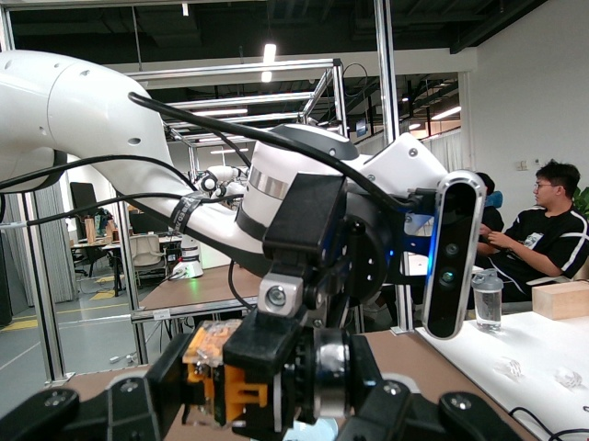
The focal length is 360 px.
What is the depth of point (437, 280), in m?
0.24
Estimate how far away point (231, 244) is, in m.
0.37
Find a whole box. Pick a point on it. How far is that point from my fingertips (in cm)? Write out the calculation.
Where the fingertips would meet: at (273, 351), depth: about 16.4 cm
Whole box: at (559, 300), depth: about 121.1 cm
Ahead = object depth - fingertip depth = 121.1 - 16.4 = 104.7 cm
Right of the fingertips: about 91.2 cm
Down from the fingertips: about 21.2 cm
Distance = sqrt(ahead^2 + right^2 + down^2) = sqrt(104.7^2 + 91.2^2 + 21.2^2) = 140.5 cm
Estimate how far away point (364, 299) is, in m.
0.24
